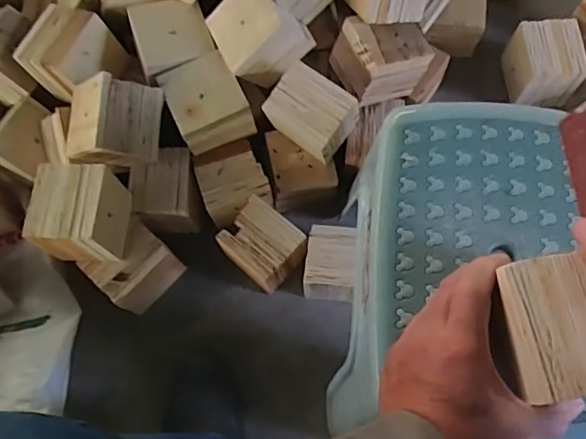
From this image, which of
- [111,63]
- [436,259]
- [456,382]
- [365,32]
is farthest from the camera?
[111,63]

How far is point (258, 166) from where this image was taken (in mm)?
741

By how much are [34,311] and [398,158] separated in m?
0.612

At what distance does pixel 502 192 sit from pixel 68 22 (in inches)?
24.34

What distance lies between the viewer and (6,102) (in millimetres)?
856

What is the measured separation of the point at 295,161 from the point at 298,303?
0.200m

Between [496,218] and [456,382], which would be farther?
[496,218]

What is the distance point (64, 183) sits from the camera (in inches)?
25.94

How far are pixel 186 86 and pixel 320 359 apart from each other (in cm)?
40.6

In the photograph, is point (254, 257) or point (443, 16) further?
point (443, 16)

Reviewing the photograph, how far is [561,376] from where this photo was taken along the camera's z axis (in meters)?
0.343

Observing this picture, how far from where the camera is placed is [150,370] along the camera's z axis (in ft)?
2.514

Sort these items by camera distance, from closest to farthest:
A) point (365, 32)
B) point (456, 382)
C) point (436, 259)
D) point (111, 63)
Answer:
point (456, 382), point (436, 259), point (365, 32), point (111, 63)

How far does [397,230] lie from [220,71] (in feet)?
1.202

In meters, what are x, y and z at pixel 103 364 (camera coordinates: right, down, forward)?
(-0.257, 0.197, 0.748)

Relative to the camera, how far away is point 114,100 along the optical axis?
677mm

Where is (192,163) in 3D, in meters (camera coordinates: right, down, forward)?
(-0.138, -0.078, 0.759)

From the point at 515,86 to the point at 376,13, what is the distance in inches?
10.83

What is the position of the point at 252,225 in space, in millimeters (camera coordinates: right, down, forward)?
(-53, 7, 716)

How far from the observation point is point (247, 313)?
77.7cm

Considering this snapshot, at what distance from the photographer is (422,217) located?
479 millimetres

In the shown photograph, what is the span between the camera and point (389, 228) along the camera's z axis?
0.478 m

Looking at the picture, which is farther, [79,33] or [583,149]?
[79,33]
